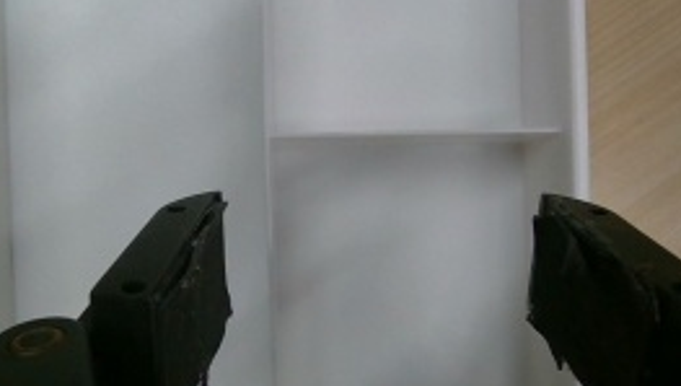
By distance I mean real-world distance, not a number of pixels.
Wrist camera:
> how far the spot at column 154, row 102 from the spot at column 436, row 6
8.7 cm.
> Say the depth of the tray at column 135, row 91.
16.2 cm.
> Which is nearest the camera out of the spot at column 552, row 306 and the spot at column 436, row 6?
The spot at column 552, row 306.
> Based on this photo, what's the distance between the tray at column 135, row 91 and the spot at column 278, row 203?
5.2 cm.
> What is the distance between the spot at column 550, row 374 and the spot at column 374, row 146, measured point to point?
8.2 cm.
